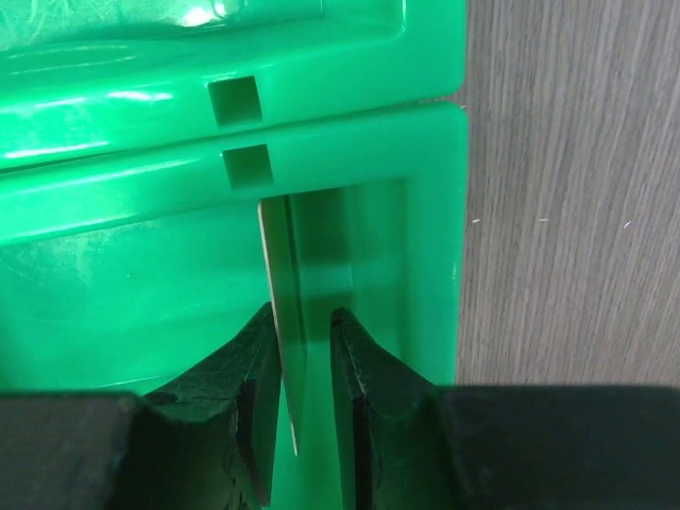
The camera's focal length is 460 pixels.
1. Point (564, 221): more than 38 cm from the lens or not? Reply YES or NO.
NO
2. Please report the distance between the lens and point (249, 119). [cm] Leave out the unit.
8.7
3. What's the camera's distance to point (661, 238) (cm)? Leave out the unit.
19.4
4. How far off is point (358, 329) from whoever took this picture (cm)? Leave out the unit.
11.8
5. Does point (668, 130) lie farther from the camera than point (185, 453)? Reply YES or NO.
YES
